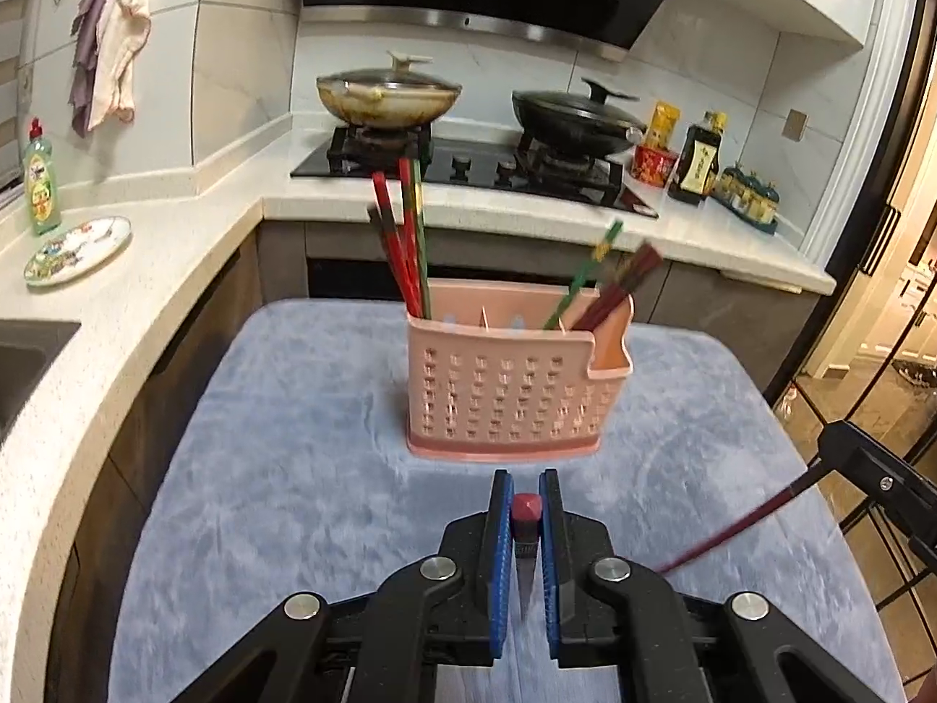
Estimate depth: the pink basket.
Answer: Approx. 34.6 centimetres.
I'm wondering whether the pink basket is less wide than 9 centimetres.
Answer: Nope.
From this vantage point, how far off is the blue-grey plush cloth?
Answer: Approx. 33.3 centimetres.
